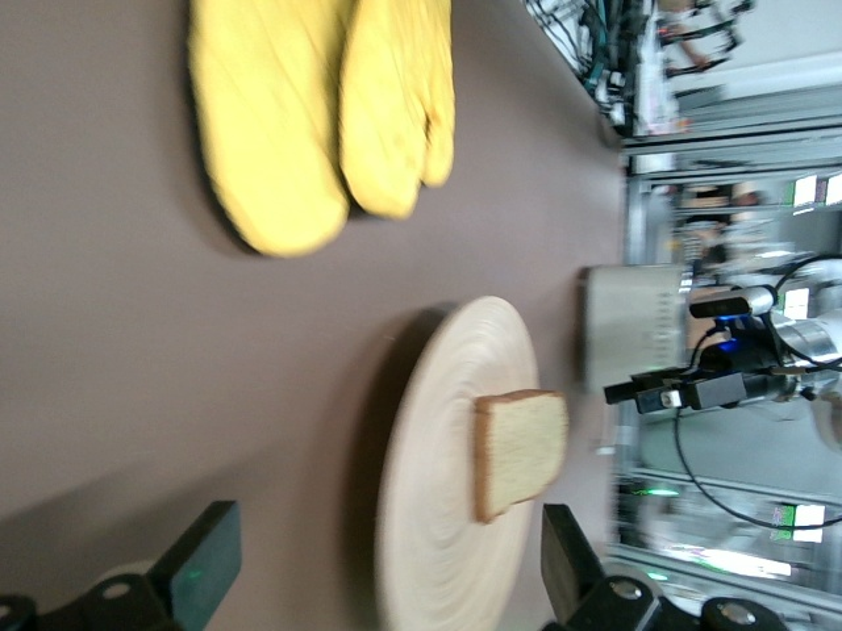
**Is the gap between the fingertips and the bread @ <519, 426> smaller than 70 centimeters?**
yep

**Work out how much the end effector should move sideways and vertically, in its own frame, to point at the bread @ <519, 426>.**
right by 9.8 centimeters, down by 6.4 centimeters

